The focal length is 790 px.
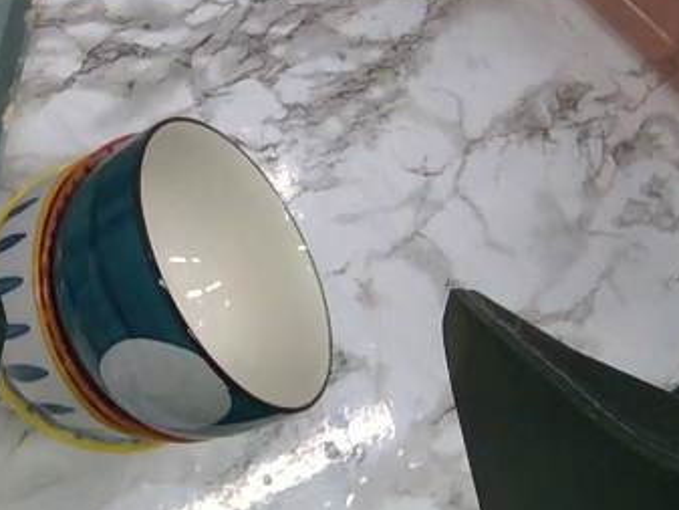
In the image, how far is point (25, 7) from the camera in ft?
1.172

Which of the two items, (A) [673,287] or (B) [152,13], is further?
(A) [673,287]

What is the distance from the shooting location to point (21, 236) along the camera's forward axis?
10.32 inches

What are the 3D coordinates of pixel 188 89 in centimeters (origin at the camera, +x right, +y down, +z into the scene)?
(-8.0, -8.8, 41.0)

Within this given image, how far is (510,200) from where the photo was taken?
20.07 inches

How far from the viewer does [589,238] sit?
53.7 cm

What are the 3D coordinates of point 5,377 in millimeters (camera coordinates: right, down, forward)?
(-123, 45, 281)

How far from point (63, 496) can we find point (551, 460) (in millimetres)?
291

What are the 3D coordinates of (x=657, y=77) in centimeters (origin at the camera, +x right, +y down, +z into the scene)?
(23.8, -13.4, 61.1)

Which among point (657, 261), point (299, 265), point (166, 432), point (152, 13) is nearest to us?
point (166, 432)

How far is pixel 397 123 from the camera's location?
1.563 ft

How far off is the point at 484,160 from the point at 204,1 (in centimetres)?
20.0

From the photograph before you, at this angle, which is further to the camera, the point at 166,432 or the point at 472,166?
the point at 472,166

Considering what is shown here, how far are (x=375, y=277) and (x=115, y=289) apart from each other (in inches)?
9.11

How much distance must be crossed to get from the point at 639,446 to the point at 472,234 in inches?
16.22

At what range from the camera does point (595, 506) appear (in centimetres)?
8.9

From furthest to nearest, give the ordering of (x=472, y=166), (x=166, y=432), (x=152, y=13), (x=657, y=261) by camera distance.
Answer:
(x=657, y=261), (x=472, y=166), (x=152, y=13), (x=166, y=432)

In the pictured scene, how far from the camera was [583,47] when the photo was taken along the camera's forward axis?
1.891 ft

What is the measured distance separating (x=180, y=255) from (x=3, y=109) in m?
0.153

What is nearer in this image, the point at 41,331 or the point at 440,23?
the point at 41,331

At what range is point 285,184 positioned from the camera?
429 mm

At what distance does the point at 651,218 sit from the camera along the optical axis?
0.574 metres

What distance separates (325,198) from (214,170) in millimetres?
149
